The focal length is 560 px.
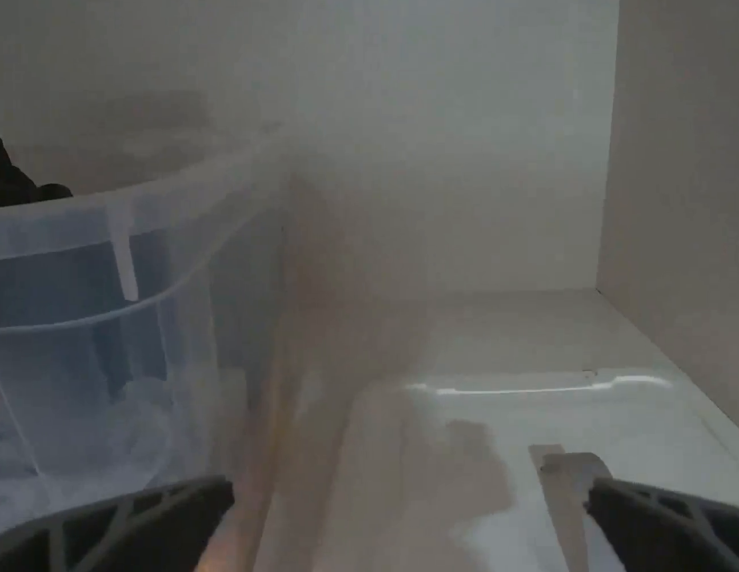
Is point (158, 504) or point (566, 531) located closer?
point (158, 504)

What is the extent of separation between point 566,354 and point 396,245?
262 mm

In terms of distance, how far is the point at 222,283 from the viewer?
0.260m

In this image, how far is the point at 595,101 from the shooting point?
2.101ft

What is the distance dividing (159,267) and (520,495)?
0.259 meters

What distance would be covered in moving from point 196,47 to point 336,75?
0.159 metres

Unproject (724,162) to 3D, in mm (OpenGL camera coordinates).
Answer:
(291, 105, -424)

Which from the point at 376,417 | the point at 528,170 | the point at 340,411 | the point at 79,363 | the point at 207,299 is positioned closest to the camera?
the point at 79,363

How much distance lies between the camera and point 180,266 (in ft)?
0.661

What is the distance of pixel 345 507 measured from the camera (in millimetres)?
334

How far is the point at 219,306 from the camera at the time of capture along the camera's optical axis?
0.256m

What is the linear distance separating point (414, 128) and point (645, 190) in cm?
26.9

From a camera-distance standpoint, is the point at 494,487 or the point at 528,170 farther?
the point at 528,170

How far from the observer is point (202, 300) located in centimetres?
23.1

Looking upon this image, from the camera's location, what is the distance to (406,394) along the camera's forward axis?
46.0cm

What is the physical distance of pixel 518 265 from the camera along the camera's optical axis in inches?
27.90

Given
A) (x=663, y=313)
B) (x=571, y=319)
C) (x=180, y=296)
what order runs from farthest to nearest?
(x=571, y=319), (x=663, y=313), (x=180, y=296)

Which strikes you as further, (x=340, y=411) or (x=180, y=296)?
(x=340, y=411)

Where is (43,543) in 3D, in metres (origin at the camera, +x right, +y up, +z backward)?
(-0.047, -0.036, -0.074)

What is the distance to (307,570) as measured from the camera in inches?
11.97

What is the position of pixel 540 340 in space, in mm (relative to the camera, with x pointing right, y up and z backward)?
(178, -55, -568)

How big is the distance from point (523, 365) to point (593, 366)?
0.216ft

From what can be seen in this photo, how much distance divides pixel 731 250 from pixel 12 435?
1.591 ft
